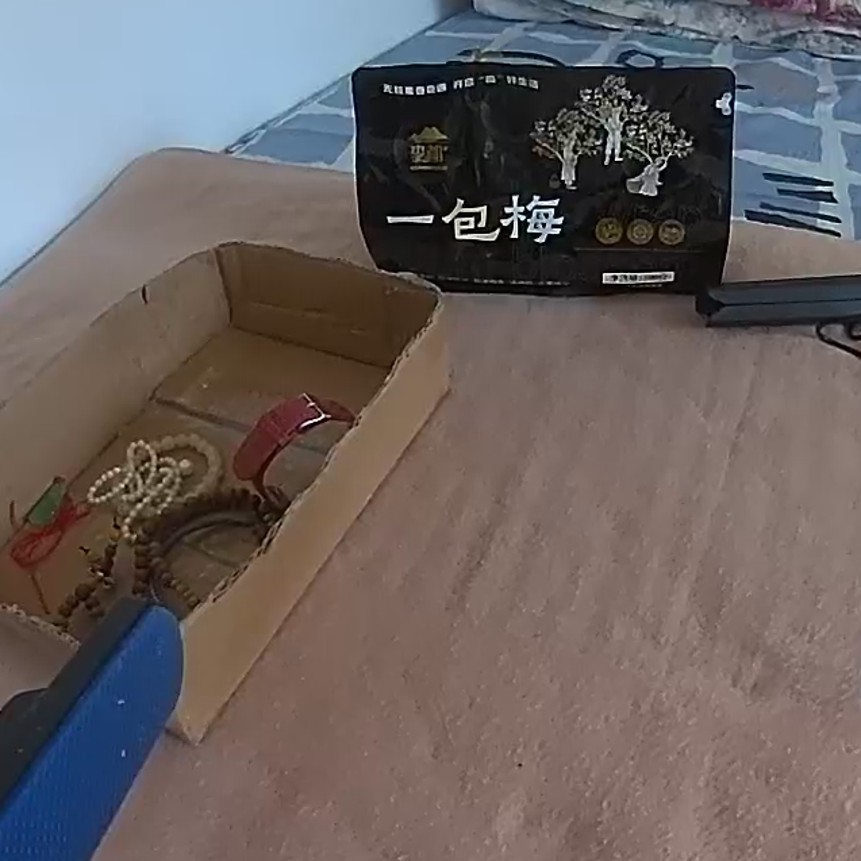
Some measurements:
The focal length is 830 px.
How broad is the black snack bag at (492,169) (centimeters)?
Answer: 14.6 cm
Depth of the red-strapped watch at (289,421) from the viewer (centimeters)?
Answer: 35.6 cm
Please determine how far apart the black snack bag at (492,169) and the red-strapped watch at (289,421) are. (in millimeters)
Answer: 227 mm
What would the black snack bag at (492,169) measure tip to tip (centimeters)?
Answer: 23.5 cm
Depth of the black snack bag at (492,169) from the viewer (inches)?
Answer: 20.0 in
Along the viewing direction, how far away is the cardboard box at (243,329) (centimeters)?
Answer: 50.6 cm
